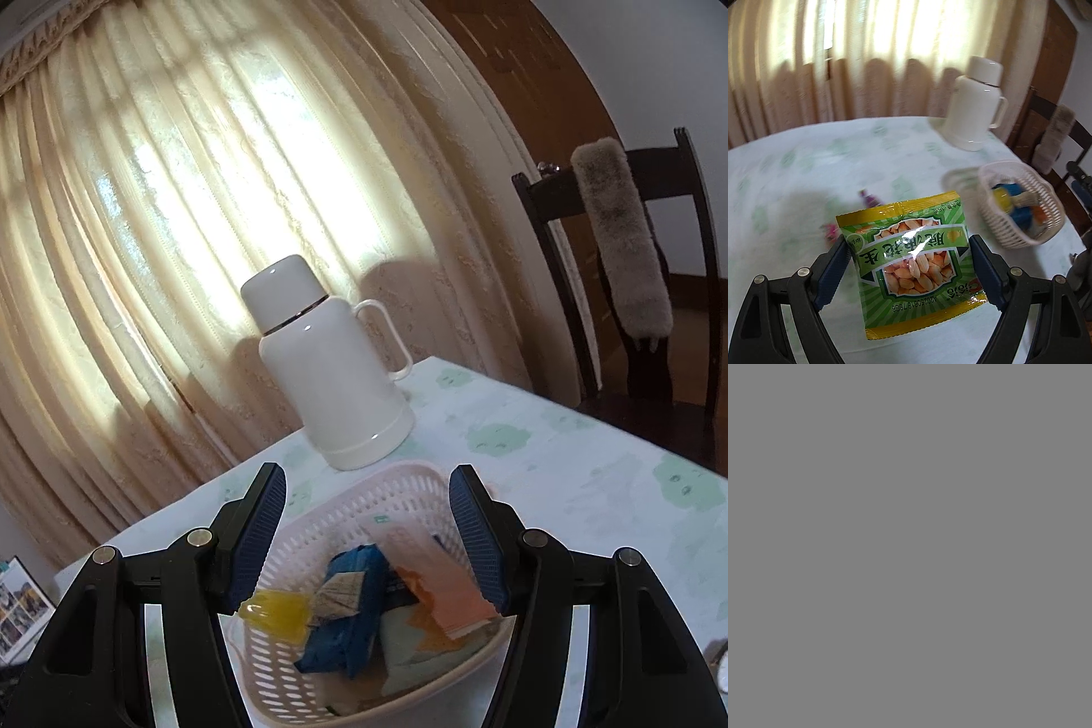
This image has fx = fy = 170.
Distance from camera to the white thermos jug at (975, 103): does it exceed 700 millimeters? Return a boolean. False
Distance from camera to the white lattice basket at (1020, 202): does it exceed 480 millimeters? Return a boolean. False
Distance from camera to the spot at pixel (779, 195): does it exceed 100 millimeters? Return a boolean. True
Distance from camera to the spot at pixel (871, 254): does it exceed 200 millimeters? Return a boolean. False
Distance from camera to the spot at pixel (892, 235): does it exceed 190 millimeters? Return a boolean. False
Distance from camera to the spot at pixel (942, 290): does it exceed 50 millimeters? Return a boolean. True
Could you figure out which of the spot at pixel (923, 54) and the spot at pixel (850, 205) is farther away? The spot at pixel (923, 54), by depth.
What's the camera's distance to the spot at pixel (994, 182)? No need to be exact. Roughly 302 millimeters.
